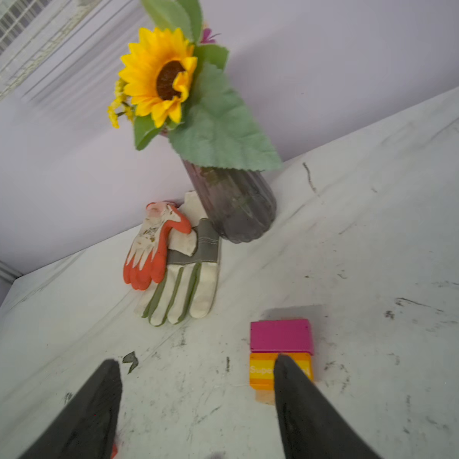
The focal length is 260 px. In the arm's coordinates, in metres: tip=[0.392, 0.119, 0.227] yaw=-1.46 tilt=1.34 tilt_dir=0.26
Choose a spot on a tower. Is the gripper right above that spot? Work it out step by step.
Tower: at (280, 337)
Where the gripper would land: (321, 453)
Error right in the image ≈ -0.004 m
Error up in the image ≈ 0.082 m
Image right, in the arm's axes = (cos(yaw), sin(yaw)) = (cos(-1.46), sin(-1.46)) = (0.111, -0.994)
Image up, in the arm's axes = (-sin(yaw), cos(yaw)) = (0.994, 0.111)
Move = error right × image right + error up × image up = -0.004 × (0.111, -0.994) + 0.082 × (0.994, 0.111) = (0.081, 0.013) m
Goal = tip + move = (0.392, 0.119) + (0.081, 0.013) = (0.473, 0.132) m
Distance to move = √(0.081² + 0.013²) = 0.082 m
Lined up (within 0.02 m)? 0.082 ≥ 0.02, so no
